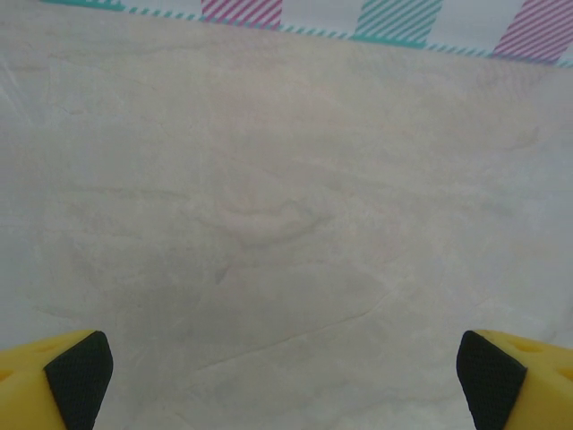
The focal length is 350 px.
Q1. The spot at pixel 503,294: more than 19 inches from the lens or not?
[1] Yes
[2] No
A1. [2]

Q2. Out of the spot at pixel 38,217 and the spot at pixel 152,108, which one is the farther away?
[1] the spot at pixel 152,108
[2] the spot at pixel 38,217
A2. [1]

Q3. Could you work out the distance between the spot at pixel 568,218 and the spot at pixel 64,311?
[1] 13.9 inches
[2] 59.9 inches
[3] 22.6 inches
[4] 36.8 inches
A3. [1]

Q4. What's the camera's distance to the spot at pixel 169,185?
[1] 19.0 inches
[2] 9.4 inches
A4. [2]

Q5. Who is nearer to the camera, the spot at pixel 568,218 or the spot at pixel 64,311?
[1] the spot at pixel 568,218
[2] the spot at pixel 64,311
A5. [2]

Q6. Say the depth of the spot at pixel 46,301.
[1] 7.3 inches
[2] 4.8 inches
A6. [1]

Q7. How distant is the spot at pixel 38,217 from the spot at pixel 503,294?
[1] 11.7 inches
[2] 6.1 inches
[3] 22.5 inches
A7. [1]

